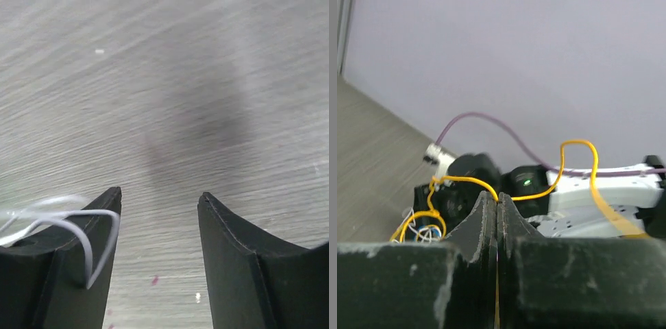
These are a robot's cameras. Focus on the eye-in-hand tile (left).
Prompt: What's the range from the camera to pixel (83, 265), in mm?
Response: 83 mm

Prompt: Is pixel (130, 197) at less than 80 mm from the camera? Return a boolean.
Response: False

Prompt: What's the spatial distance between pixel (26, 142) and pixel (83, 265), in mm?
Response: 177 mm

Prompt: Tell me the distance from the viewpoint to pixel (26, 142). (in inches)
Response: 8.9 in

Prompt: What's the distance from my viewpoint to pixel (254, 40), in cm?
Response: 15.3 cm

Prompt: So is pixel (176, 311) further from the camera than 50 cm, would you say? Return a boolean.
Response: False

